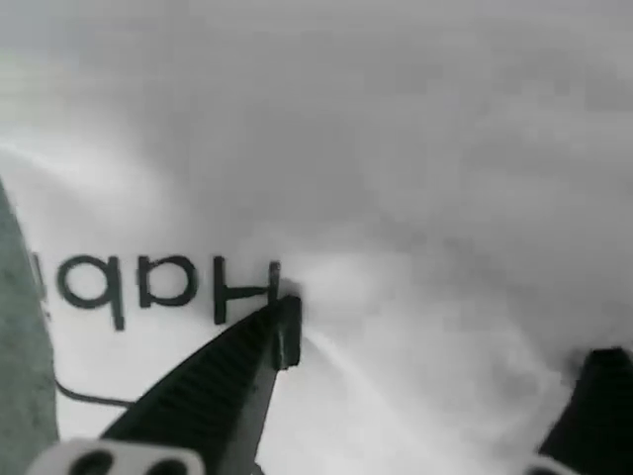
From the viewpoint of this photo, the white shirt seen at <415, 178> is 11.3 cm away.
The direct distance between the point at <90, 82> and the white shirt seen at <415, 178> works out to 8.1 cm.
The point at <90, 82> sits 10.5 cm from the camera.
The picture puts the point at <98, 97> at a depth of 10.6 cm.
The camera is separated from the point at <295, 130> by 10.9 cm.
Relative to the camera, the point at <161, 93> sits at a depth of 10.6 cm.
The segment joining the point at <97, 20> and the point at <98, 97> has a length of 1.7 cm.
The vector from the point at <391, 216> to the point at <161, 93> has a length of 6.4 cm.
